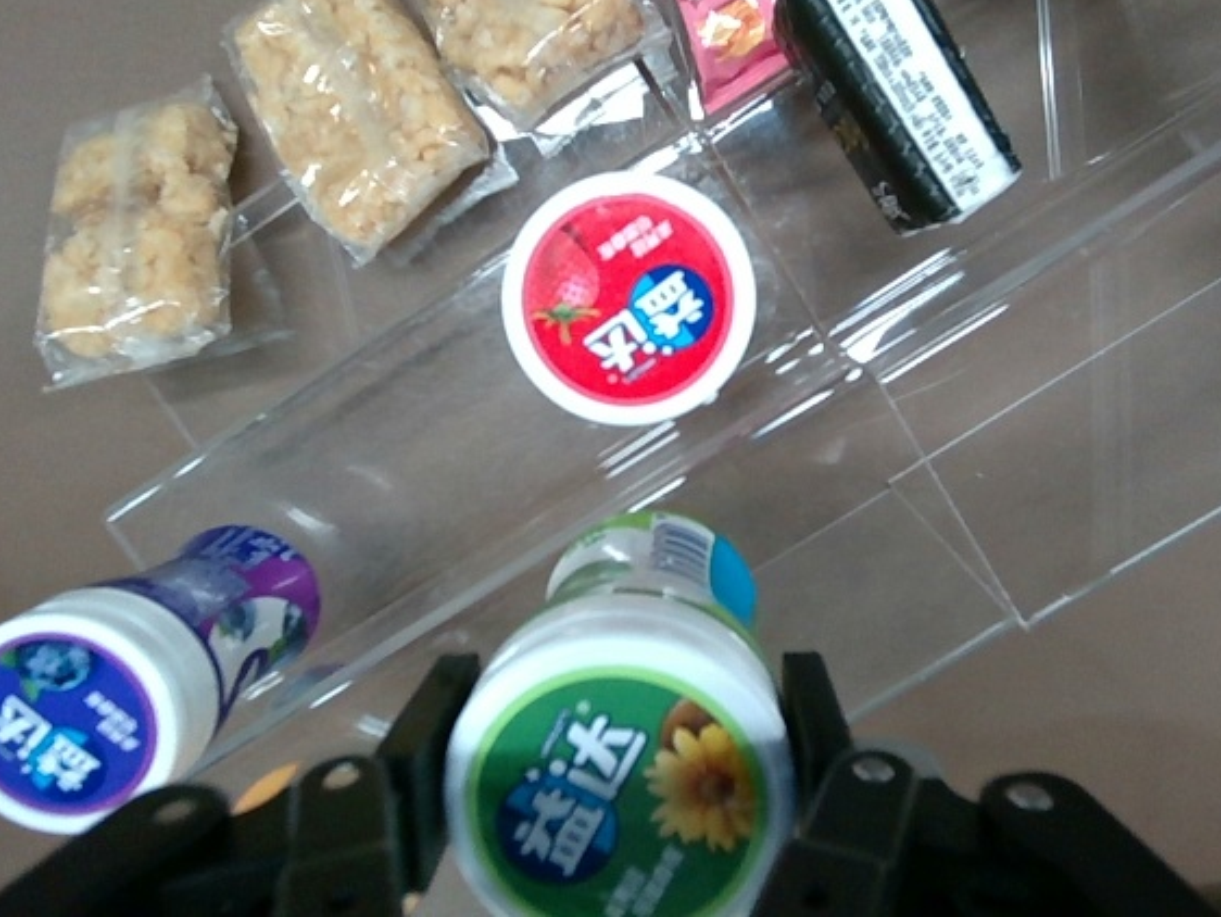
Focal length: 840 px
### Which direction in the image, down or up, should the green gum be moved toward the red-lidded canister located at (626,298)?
up

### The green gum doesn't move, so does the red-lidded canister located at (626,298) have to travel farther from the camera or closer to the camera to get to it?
closer

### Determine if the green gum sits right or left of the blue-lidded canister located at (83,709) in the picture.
right

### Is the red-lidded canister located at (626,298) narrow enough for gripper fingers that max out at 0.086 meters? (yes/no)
Yes

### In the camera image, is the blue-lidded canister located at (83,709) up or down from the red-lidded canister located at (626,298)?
down

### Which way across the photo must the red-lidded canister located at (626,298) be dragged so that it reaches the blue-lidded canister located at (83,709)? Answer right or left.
left

